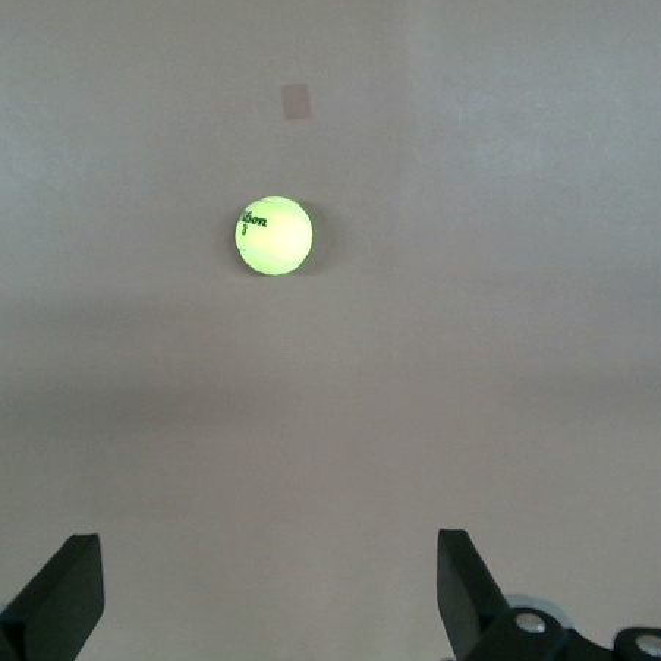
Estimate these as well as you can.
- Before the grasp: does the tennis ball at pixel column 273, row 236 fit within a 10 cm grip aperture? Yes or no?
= yes
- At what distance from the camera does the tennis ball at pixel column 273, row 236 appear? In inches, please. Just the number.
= 18.8
